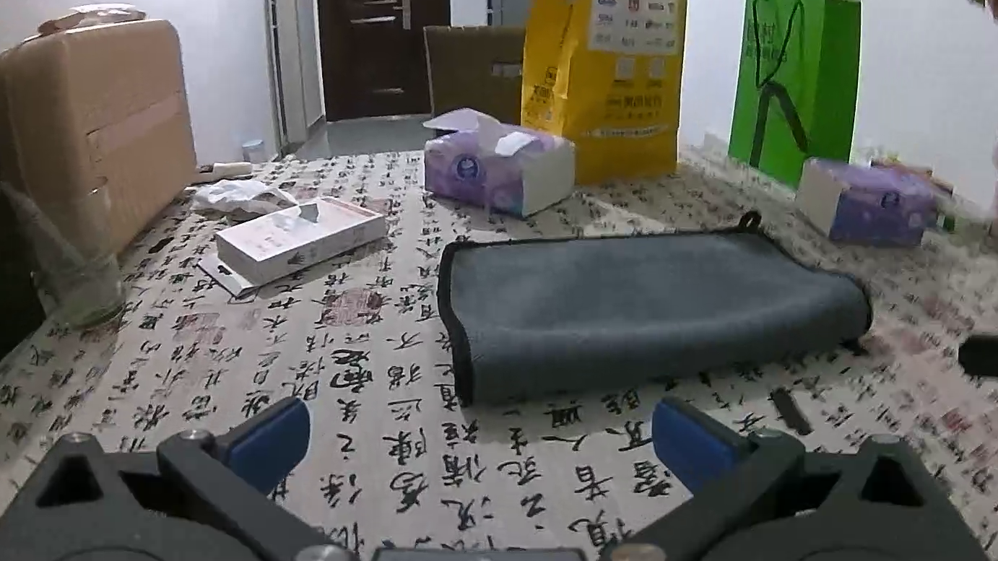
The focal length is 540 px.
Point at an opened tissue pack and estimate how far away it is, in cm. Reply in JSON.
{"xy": [496, 168], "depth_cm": 51.4}
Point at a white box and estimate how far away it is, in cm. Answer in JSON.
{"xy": [300, 240], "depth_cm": 43.3}
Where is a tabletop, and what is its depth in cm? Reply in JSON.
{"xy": [369, 461], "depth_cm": 24.9}
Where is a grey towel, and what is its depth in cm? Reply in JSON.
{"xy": [644, 305], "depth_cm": 33.6}
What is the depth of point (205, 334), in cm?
34.5
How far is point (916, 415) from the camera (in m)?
0.243
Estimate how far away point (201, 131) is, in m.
2.573
